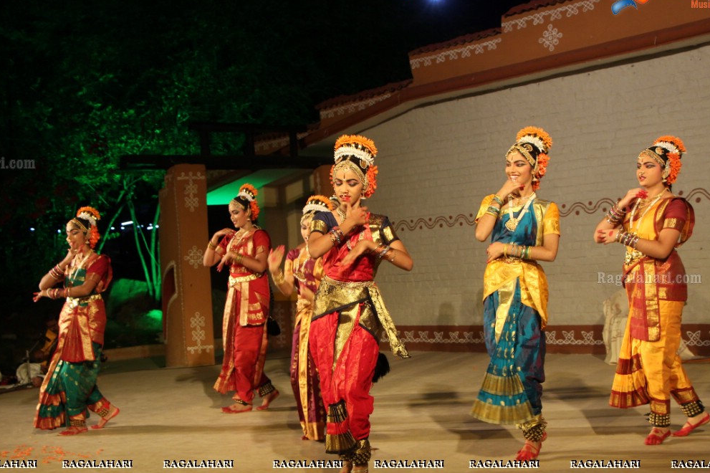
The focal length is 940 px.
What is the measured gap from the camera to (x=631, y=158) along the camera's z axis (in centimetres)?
1046

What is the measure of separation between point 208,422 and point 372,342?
10.1ft

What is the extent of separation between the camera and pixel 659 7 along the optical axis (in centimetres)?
1019

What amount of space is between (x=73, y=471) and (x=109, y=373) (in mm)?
6453

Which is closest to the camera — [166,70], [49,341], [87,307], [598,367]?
[87,307]

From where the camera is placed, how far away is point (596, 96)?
424 inches

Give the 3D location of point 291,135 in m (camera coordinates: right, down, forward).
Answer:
(-0.89, -1.42, 13.21)

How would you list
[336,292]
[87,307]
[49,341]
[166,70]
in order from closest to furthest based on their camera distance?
1. [336,292]
2. [87,307]
3. [49,341]
4. [166,70]

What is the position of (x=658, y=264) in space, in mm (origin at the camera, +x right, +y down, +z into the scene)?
(1862, 169, 5770)

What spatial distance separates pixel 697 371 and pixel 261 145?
352 inches

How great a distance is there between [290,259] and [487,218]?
2.26 m

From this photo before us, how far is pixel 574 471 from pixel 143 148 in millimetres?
12915

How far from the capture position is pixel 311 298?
6897 mm

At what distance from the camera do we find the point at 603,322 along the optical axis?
420 inches

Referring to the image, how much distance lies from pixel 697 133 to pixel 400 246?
6047 millimetres

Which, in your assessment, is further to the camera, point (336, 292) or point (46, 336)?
point (46, 336)

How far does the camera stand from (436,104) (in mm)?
12317

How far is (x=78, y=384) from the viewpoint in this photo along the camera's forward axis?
729cm

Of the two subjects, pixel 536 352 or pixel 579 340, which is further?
pixel 579 340

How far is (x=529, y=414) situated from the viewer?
17.4 feet

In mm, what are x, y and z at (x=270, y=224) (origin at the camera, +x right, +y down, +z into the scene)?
(-1385, -193, 15417)

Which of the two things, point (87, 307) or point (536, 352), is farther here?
point (87, 307)

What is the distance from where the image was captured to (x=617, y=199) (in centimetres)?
1054
